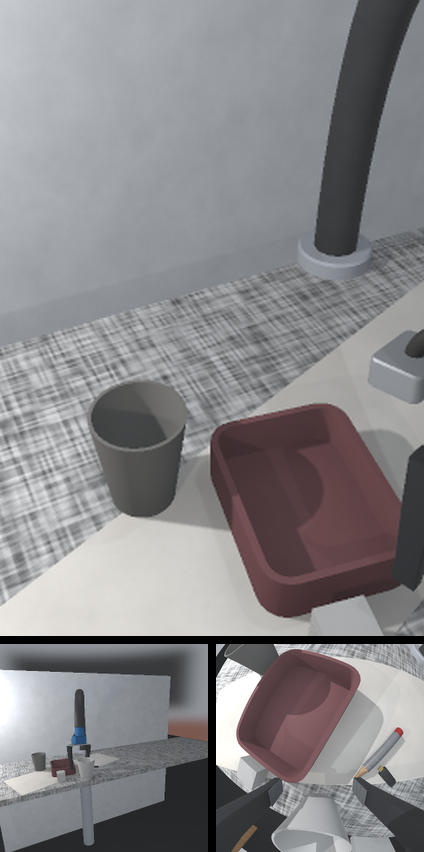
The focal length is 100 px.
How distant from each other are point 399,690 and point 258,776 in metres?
0.28

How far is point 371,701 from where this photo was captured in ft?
0.43

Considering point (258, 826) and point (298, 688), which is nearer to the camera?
point (298, 688)

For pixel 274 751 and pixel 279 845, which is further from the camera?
pixel 274 751

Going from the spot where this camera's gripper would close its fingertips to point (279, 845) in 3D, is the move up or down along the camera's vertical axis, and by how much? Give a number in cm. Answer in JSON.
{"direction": "down", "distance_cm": 7.4}

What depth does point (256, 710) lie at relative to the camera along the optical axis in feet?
0.42

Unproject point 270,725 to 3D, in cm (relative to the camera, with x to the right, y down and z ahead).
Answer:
(-7.9, -3.7, 14.8)

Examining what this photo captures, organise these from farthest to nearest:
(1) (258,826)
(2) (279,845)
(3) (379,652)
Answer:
(1) (258,826), (3) (379,652), (2) (279,845)

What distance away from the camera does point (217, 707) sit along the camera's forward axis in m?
0.17

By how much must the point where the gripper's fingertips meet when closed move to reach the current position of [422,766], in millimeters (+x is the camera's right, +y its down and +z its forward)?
(212, -10, 7)

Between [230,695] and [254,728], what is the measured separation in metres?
0.14

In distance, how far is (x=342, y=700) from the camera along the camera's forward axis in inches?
5.29

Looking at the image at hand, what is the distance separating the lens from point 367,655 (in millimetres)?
123

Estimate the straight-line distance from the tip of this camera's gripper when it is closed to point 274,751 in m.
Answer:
0.09

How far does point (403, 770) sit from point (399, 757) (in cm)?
2.7

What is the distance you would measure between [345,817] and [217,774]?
7.591ft

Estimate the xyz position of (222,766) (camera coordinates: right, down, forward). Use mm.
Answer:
(-254, 48, 175)

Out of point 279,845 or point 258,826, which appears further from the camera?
point 258,826

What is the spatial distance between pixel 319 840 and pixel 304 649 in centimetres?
34.4

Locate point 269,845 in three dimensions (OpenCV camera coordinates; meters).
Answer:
(-1.047, 2.028, 1.225)

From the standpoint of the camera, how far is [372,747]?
0.454ft

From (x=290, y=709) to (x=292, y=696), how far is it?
0.02 metres

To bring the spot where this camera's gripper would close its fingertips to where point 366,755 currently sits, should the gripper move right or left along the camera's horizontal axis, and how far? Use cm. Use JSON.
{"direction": "right", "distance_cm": 7.2}

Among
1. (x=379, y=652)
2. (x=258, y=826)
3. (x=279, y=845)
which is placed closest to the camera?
(x=279, y=845)

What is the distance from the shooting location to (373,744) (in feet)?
0.45

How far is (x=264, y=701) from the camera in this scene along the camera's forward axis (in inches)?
5.27

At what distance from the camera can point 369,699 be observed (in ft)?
0.43
